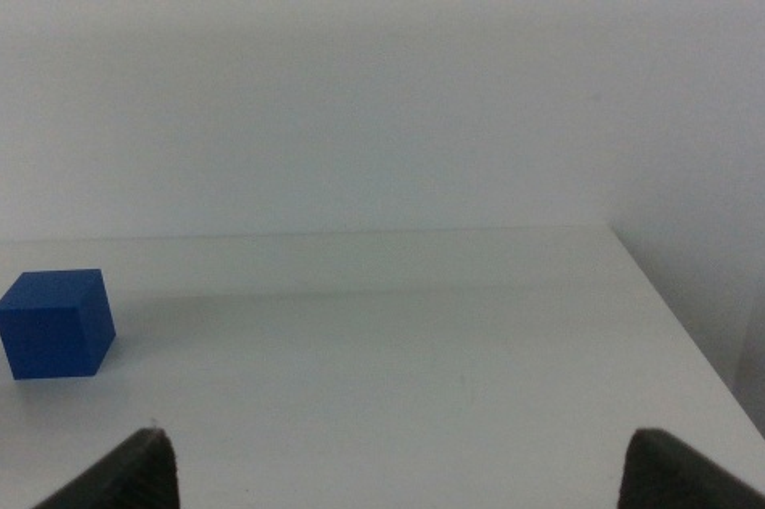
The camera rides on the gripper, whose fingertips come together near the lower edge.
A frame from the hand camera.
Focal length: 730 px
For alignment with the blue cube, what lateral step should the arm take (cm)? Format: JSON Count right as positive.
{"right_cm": -18.8}
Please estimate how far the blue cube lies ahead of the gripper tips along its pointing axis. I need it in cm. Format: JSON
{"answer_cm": 30.1}
